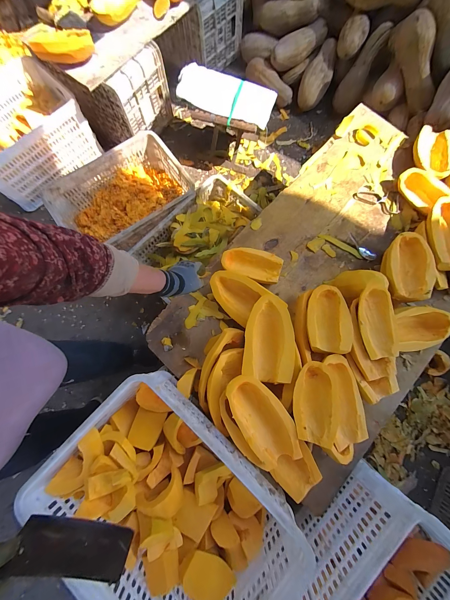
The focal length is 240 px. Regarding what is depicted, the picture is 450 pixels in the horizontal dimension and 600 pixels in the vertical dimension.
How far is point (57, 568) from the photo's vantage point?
32.3cm

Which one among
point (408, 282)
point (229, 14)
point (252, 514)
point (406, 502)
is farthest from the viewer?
point (229, 14)

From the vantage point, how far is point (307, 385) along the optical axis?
59.6 cm

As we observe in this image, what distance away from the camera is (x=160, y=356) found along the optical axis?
718mm

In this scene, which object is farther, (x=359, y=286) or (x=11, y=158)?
(x=11, y=158)

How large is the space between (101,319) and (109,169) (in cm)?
65.5

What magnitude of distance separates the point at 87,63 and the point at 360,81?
122.0cm

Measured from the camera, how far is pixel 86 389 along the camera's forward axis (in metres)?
1.042

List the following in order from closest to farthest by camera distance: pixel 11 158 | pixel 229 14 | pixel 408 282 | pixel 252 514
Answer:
1. pixel 252 514
2. pixel 408 282
3. pixel 11 158
4. pixel 229 14

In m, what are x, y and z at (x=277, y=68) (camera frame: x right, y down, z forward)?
(0.266, -1.178, 1.201)

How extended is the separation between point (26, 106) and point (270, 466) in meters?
1.695

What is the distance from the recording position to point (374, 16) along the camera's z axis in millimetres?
1058

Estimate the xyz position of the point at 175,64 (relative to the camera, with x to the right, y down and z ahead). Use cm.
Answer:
(-26.2, -124.3, 124.4)

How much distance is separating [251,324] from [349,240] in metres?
0.465

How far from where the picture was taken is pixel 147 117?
112.4 cm

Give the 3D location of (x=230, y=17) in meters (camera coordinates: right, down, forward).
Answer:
(0.026, -1.333, 1.113)

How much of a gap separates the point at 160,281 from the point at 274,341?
34.3 cm

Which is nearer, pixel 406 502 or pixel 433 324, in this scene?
pixel 406 502

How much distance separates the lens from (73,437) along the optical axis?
48.1cm

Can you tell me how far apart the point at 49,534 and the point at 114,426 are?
23.0 centimetres

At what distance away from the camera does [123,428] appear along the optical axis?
1.930ft

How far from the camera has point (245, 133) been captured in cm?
123.3
